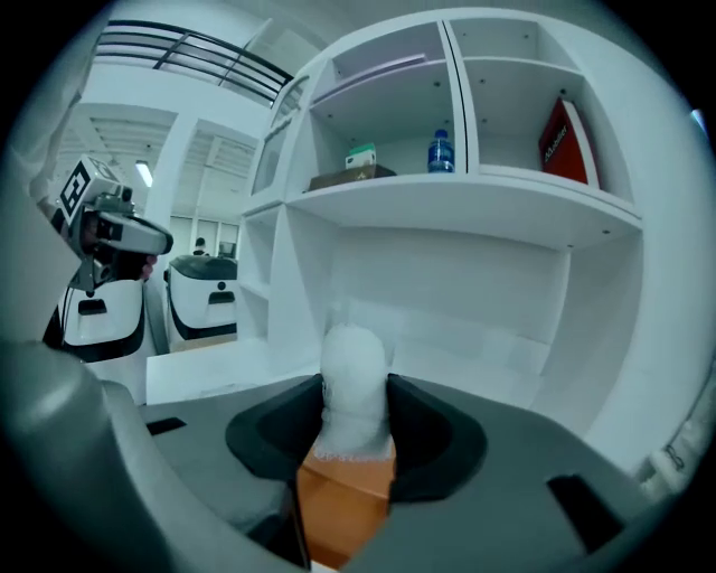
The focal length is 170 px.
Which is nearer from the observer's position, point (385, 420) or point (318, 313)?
point (385, 420)

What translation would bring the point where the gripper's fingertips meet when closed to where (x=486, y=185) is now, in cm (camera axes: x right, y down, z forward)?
(17.3, -19.0, 6.5)

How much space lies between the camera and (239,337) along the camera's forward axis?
1.988ft

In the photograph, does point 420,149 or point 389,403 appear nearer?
point 389,403

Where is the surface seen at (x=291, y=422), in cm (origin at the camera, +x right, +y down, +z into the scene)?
(-3.2, 6.3, 6.3)

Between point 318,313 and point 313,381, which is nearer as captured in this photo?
point 313,381

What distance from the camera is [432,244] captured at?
18.54 inches

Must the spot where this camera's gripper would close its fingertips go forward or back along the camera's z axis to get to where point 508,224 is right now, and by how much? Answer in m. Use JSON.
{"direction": "forward", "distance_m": 0.158}

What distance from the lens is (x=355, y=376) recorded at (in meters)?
0.09

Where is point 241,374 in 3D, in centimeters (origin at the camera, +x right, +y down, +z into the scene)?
(-37.0, 26.6, 42.4)

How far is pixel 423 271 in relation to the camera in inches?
19.35

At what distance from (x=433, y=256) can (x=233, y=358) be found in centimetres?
74.7

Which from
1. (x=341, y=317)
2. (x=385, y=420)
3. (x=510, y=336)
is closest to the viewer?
(x=385, y=420)

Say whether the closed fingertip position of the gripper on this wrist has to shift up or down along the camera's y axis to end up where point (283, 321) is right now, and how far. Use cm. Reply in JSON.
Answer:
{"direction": "down", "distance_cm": 4.6}

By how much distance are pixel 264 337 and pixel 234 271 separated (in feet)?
1.74

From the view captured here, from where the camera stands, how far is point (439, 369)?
404 millimetres

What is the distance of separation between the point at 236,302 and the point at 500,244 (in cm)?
90.1

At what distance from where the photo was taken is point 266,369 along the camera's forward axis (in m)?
0.48

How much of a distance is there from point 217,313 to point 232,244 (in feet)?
17.25

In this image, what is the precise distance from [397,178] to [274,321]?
0.45m

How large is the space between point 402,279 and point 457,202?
31.1cm

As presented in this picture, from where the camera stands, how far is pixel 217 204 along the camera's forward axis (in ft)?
10.36

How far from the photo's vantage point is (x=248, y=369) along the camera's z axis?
0.46 m

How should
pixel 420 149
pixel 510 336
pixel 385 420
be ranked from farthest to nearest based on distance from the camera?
1. pixel 420 149
2. pixel 510 336
3. pixel 385 420

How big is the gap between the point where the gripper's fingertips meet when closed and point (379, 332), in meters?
0.49

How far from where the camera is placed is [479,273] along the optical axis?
0.40 m

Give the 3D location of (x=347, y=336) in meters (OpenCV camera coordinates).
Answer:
(-0.008, 0.029, 0.099)
